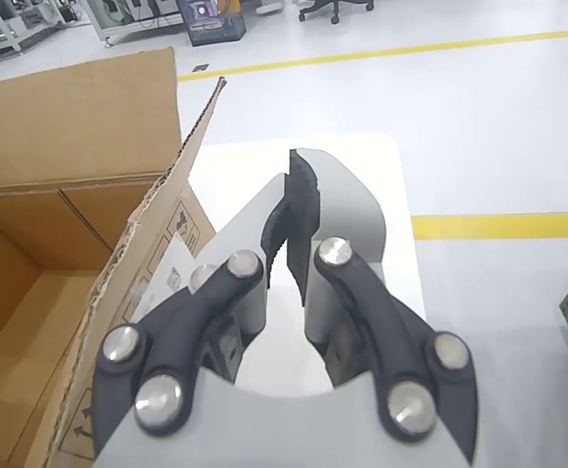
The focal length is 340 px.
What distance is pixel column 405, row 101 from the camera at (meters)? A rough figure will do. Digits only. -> 1.7
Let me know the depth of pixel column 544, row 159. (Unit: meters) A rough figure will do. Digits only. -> 1.3
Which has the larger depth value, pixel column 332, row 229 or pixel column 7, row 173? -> pixel column 7, row 173
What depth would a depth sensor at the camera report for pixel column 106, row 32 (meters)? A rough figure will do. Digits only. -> 3.1
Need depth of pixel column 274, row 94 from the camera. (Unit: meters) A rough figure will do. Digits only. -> 2.0
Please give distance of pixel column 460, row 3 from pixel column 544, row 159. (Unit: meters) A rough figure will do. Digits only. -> 1.9
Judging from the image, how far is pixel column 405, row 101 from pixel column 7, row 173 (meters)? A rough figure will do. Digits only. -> 1.7
